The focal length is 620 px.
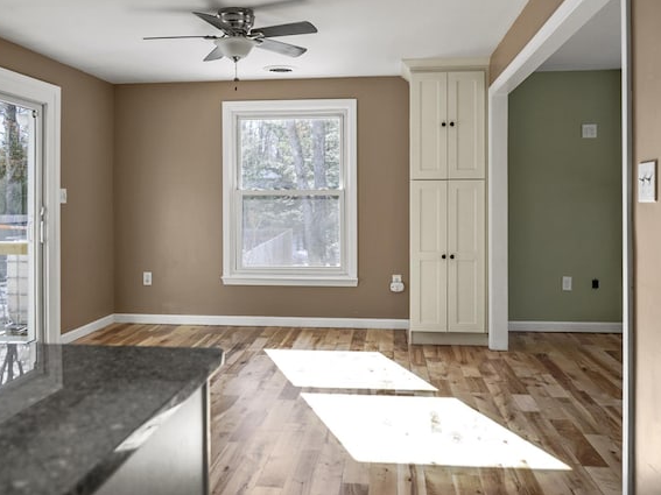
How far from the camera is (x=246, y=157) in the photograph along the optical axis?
5.94 meters

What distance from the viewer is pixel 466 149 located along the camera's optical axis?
16.8ft

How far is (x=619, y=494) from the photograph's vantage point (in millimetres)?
2445

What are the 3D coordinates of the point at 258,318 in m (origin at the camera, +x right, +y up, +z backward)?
(-0.70, -0.68, -5.93)

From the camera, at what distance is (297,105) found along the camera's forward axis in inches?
228

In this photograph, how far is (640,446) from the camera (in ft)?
6.95

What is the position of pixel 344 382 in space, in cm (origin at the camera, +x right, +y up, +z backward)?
(9, -88, -403)

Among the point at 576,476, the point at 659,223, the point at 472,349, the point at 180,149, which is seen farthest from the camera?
the point at 180,149

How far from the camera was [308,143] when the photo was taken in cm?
586

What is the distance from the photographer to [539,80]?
564cm

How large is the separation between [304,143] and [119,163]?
1.84m

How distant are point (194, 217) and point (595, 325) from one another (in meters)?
3.89

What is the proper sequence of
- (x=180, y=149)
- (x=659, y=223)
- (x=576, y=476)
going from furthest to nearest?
(x=180, y=149) → (x=576, y=476) → (x=659, y=223)

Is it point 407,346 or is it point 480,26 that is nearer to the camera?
point 480,26

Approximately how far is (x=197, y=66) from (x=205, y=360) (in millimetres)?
4578

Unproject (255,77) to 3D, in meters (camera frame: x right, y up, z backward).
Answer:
(-0.69, 1.58, -5.70)

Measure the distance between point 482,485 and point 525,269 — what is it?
3487 millimetres

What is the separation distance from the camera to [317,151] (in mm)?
5857

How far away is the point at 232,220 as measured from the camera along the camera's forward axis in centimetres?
591

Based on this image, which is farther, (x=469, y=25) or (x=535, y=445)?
(x=469, y=25)

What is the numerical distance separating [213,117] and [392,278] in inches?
90.4

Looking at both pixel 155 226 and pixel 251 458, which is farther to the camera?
pixel 155 226

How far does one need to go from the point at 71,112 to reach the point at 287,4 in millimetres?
2459
